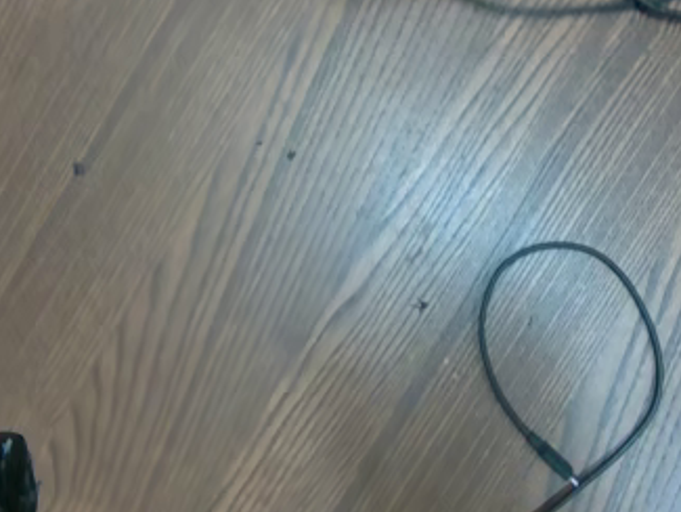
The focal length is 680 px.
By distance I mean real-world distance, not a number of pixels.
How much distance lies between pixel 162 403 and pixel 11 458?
0.394m

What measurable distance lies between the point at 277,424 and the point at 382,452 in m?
0.071

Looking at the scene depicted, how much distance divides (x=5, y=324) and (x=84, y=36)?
21.6cm

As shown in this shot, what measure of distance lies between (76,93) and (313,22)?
18.2 centimetres

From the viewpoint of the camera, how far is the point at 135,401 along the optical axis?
0.477 m

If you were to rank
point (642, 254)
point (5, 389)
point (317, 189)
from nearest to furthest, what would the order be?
1. point (642, 254)
2. point (317, 189)
3. point (5, 389)

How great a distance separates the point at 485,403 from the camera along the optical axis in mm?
432

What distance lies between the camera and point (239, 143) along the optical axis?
0.475 metres

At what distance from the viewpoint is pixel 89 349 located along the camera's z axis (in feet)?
1.594

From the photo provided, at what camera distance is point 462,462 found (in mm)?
432

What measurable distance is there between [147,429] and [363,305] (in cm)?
17.1

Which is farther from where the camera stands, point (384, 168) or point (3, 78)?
point (3, 78)

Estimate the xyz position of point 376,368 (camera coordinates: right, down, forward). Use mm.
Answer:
(24, 73, 446)

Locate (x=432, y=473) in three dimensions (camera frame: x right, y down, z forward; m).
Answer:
(0.059, 0.138, 0.435)

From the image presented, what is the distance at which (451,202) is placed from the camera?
1.459 feet

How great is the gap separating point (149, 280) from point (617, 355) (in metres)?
0.314

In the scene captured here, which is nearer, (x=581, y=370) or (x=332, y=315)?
(x=581, y=370)

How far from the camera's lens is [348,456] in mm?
446

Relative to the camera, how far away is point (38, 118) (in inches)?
19.96

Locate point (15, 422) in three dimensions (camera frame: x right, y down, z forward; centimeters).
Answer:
(-22.8, 11.7, 49.2)

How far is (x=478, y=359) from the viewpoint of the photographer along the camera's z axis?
0.434m

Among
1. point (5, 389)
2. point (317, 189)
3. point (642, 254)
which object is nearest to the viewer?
point (642, 254)

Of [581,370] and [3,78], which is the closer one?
[581,370]
